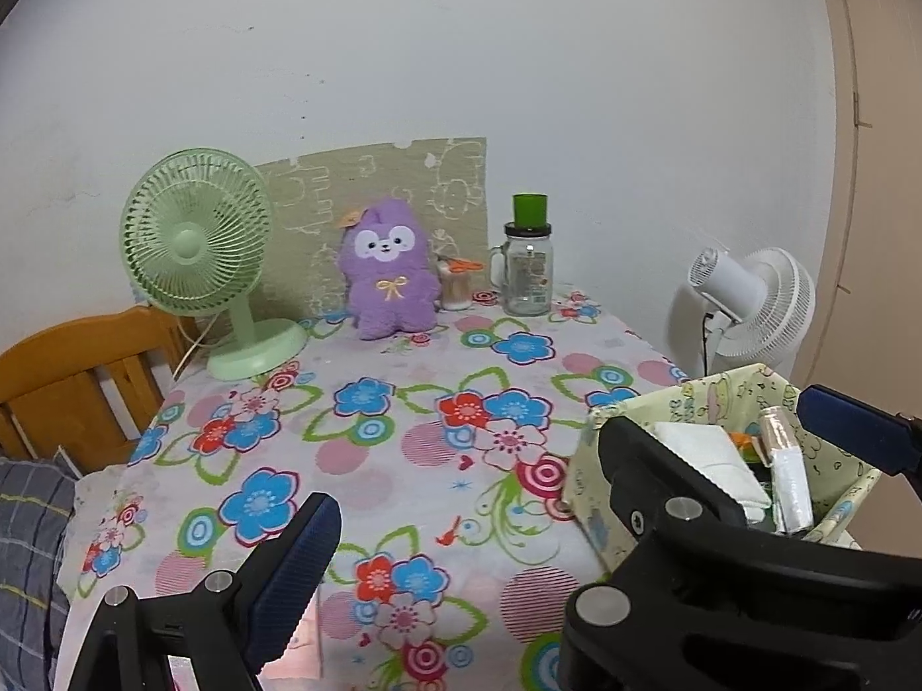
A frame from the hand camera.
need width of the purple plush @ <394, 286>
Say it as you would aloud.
thirteen centimetres
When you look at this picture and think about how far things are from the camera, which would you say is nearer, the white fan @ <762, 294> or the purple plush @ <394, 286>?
the purple plush
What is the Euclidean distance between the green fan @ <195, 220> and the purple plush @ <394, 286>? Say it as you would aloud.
twenty-nine centimetres
